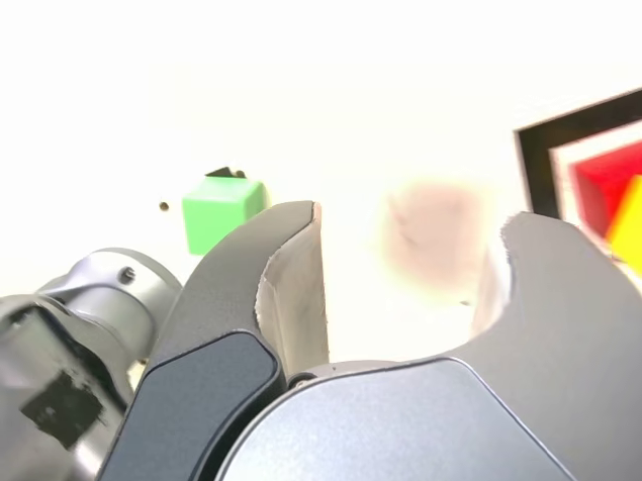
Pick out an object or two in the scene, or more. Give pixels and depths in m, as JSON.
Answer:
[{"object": "red cube", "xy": [609, 176], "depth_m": 0.207}, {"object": "yellow cube", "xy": [629, 222], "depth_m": 0.198}, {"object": "green cube", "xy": [224, 210], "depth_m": 0.236}]

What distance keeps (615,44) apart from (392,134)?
0.12 m

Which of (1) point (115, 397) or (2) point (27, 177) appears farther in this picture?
(2) point (27, 177)

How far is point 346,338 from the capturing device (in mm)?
313

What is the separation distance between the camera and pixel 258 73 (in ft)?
0.76

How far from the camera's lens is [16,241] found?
0.31 metres

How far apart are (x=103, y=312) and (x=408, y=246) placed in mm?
218

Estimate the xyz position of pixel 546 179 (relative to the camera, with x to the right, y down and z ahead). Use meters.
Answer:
(0.136, -0.037, 0.238)

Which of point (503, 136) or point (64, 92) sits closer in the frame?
point (503, 136)

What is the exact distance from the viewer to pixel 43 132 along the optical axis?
0.876 ft

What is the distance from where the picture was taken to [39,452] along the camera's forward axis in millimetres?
206

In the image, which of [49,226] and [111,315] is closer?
[111,315]

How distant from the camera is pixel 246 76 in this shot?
23.4 centimetres

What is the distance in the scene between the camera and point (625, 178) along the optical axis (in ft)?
0.65

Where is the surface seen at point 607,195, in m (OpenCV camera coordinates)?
(0.146, -0.023, 0.201)

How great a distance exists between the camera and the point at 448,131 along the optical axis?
23.3 cm

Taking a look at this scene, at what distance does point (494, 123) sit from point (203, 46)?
0.575ft

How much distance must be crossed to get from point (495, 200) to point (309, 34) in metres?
0.15
